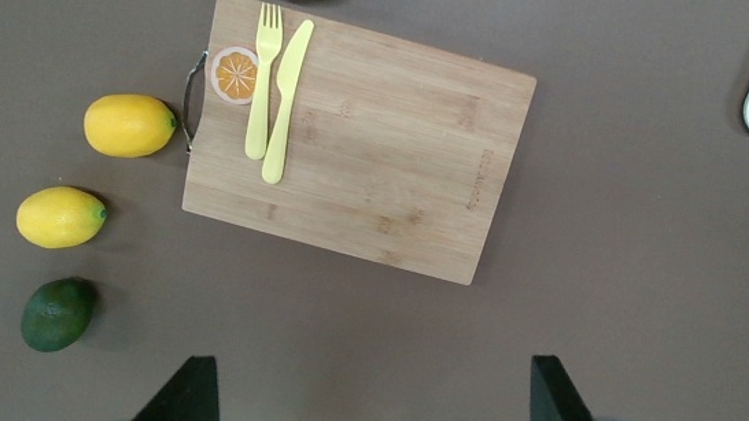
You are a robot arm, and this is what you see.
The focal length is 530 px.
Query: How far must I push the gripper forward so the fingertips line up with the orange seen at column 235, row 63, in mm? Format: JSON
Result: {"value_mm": 384}
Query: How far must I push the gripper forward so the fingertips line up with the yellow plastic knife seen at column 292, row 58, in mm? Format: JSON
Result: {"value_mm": 382}
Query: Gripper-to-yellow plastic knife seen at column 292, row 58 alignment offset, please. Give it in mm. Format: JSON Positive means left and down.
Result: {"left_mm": 107, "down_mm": -137}
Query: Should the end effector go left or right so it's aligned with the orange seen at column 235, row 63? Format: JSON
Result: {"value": "left"}
